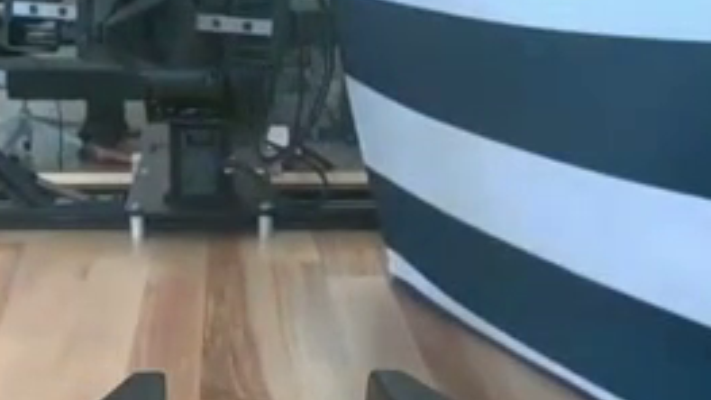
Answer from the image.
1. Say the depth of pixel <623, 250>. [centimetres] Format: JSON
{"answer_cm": 42.1}
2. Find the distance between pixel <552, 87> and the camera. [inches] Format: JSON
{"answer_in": 15.8}
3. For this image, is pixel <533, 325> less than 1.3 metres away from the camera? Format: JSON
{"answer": true}
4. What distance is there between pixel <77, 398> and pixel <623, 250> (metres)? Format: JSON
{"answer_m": 0.287}
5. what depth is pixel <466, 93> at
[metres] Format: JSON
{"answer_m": 0.457}
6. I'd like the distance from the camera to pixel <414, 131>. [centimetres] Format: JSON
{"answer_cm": 52.2}
